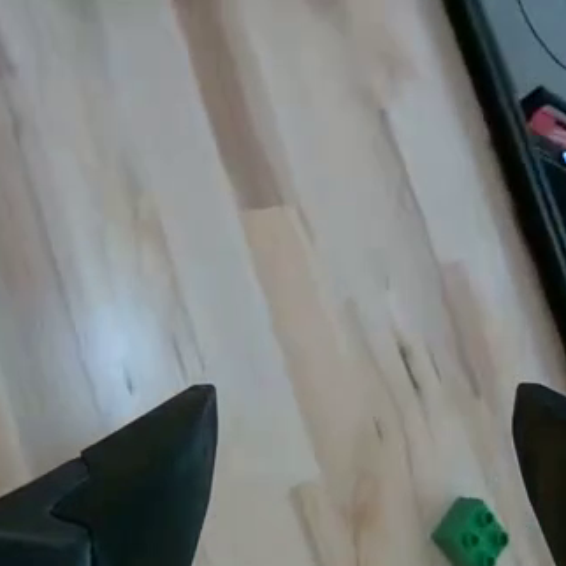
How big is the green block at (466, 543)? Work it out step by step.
Physical size ≈ 3.7 cm
Edges: (448, 562), (494, 516)
Size in pixels = √((494 − 448)² + (562 − 516)²) = 65 px
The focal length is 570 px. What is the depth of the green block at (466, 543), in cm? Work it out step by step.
Depth = focal length × physical size / size in pixels = 570 × 3.7 / 65 = 32.4 cm
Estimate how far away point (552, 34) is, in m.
2.196
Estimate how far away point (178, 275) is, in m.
0.290
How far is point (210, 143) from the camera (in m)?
0.315
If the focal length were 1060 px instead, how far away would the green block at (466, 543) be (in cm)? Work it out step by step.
Depth = focal length × physical size / size in pixels = 1060 × 3.7 / 65 = 60.3 cm
